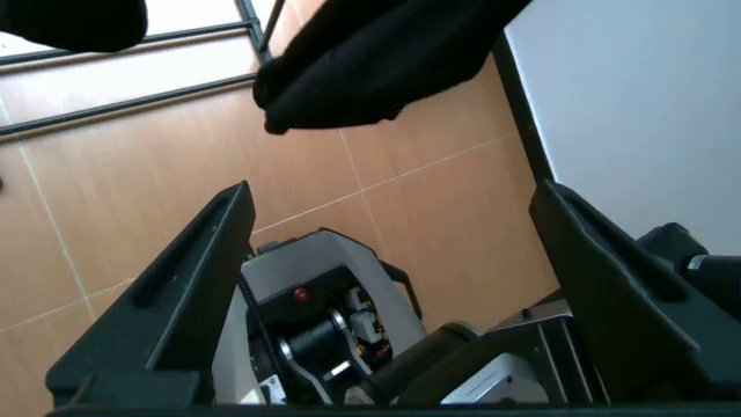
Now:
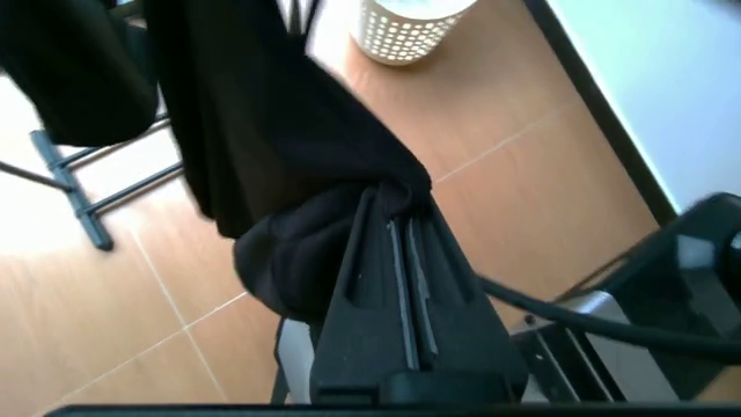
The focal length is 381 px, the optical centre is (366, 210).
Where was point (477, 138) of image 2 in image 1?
[429, 148]
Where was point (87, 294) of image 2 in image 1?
out of view
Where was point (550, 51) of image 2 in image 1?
[501, 84]
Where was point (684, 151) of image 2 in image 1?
[595, 195]
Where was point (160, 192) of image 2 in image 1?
[79, 135]
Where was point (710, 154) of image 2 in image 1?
[613, 201]
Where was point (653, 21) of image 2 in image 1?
[591, 79]
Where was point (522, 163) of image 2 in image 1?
[464, 181]
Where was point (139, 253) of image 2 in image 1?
[38, 201]
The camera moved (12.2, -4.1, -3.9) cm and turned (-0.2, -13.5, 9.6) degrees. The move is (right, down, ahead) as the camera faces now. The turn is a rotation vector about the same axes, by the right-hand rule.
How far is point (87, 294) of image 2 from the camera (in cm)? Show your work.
Match in image 1: out of view, so can't triangulate
Depth ≈ 114.7 cm
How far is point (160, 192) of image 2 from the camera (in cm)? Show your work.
Match in image 1: (79, 135)
Lens distortion: small
Corrected for the turn = (79, 135) rotated by (0.2, 13.5, -9.6) degrees = (193, 179)
Disparity in x = 193 − 160 = 33 px
Pixels from centre = 193 − 366 = -173 px
Depth = (focal length × move right − pixels from centre × move ahead) ÷ disparity = (381 × 12.2 − (-173) × (-3.9)) ÷ 33 = (4648.2 − 674.7) ÷ 33 = 3973.5 ÷ 33 = 120.4 cm
